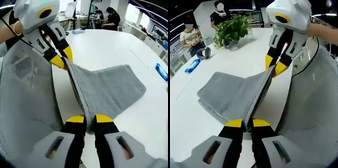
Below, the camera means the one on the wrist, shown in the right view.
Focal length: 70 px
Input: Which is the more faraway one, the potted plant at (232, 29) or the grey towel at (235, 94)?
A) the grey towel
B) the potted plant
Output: B
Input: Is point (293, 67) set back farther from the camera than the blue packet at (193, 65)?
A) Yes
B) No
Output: B
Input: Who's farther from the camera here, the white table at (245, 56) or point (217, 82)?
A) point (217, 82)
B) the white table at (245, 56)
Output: B
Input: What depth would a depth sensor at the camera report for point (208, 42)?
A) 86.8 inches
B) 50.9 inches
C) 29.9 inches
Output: A
